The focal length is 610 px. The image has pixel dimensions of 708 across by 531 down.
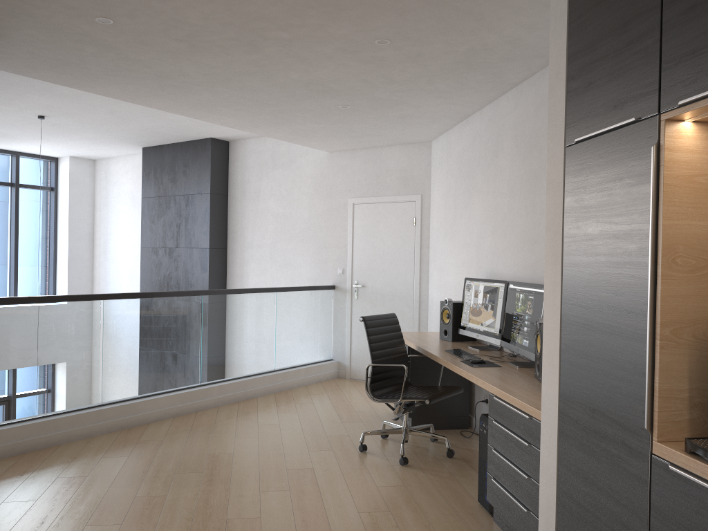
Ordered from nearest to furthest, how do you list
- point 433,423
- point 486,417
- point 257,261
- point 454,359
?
point 486,417 → point 454,359 → point 433,423 → point 257,261

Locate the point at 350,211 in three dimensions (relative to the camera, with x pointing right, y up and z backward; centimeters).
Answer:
(-4, 63, -720)

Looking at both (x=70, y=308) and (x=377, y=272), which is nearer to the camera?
(x=70, y=308)

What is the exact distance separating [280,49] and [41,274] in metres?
7.99

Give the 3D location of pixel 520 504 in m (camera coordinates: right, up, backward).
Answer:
(0.79, -1.13, -2.90)

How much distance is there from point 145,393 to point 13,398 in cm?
110

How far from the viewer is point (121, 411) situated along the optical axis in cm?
495

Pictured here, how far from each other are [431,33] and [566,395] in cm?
212

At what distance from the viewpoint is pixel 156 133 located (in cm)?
798

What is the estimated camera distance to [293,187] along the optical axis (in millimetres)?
7737

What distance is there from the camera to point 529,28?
336 centimetres

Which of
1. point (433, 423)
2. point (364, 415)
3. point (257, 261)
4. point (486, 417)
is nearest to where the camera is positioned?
point (486, 417)

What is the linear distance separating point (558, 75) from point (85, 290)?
9.38 metres

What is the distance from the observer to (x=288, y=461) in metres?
4.26

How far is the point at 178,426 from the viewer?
507cm

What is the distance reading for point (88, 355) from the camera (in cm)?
481

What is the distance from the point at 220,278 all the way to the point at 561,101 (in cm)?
641

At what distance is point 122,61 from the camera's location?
13.4 ft

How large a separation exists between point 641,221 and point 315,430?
3.59 meters

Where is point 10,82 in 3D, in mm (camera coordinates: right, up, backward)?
(-3204, 1707, -5723)

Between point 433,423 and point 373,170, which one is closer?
point 433,423

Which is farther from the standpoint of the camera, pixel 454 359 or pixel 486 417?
pixel 454 359

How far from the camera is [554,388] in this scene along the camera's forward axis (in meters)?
2.60
